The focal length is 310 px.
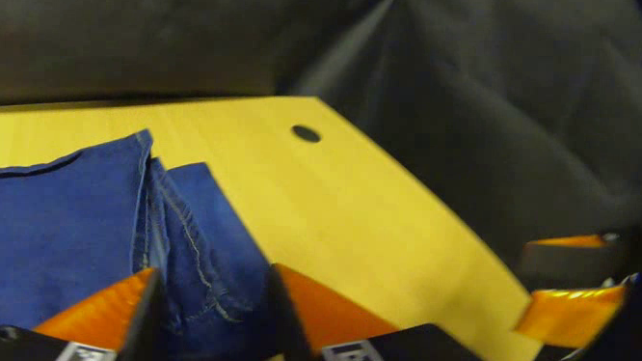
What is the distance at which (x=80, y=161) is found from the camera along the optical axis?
22.3cm

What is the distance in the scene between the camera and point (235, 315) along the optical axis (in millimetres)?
182

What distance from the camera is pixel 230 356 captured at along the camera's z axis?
0.521 ft

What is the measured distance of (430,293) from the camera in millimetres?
297

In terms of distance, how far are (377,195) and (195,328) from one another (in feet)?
0.952

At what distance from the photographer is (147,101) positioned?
378mm

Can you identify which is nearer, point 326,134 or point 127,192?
point 127,192

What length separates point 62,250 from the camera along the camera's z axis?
15.4cm

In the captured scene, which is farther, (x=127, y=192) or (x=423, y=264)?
(x=423, y=264)

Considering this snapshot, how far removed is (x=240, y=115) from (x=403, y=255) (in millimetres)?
312

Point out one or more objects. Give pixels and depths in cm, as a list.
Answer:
- folded jeans (30, 247): 14.2 cm

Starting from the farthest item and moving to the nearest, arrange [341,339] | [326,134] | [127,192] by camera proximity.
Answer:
[326,134] > [127,192] > [341,339]

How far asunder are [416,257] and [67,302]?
1.085 ft

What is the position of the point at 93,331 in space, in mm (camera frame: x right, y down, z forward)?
(-66, 60, 68)

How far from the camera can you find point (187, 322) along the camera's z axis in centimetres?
16.5

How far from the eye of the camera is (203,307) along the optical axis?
0.178 m

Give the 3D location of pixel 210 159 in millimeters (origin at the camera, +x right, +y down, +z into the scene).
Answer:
(-124, -26, 331)

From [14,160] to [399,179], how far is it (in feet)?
1.645
